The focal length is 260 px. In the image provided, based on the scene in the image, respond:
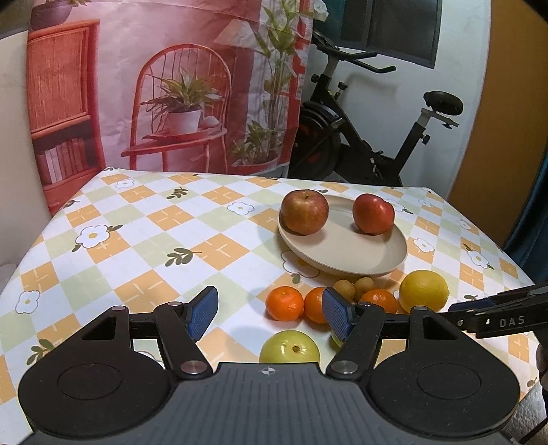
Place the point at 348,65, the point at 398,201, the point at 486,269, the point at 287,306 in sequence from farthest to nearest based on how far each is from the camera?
the point at 348,65 > the point at 398,201 > the point at 486,269 > the point at 287,306

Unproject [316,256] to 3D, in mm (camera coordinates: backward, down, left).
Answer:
(-328, 33, -61)

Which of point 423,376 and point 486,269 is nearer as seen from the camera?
point 423,376

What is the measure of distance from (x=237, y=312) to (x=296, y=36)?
4.191ft

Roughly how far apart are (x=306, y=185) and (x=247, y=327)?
36.3 centimetres

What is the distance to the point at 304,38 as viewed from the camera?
102.3 centimetres

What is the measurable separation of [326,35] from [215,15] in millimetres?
1159

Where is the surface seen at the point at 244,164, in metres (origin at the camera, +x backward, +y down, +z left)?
(-1.176, -0.314, 0.114)

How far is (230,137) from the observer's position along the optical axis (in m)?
1.026

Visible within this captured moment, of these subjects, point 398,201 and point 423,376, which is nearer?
point 423,376

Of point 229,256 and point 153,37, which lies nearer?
point 229,256

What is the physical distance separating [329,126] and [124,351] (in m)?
1.408

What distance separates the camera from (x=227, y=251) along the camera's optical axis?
0.321 m

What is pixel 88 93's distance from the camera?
0.496 metres

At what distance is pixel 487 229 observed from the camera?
0.708 metres

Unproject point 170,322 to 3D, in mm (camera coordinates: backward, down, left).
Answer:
(-85, 33, 36)

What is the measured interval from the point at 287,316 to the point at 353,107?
1.561 metres

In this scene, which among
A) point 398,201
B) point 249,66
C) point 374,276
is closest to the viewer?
point 374,276

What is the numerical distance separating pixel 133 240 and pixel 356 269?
298mm

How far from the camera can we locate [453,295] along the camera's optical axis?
289mm

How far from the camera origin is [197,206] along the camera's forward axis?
1.328ft

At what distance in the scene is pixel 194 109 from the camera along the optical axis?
2.688ft

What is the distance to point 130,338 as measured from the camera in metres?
0.071
